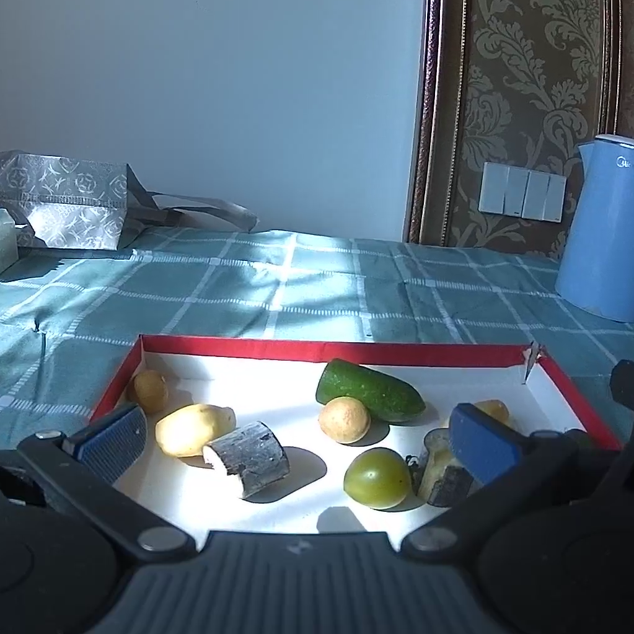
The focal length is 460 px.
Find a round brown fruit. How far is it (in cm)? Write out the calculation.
Location: (345, 419)
Edges: (323, 406), (366, 432)
Apparent span = sqrt((366 - 323)**2 + (432 - 406)**2) = 50 px
True span ~ 3.1 cm
Distance from the camera = focal length * true span / apparent span = 460 * 3.1 / 50 = 28.5 cm
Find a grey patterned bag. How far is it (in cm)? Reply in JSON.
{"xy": [73, 204], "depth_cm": 56.9}
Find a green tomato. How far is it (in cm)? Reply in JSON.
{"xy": [376, 478], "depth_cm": 22.1}
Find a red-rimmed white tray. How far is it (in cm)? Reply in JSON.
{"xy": [269, 380], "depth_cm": 33.7}
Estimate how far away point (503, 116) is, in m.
0.71
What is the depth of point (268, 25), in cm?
72.5
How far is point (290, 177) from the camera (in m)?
0.80
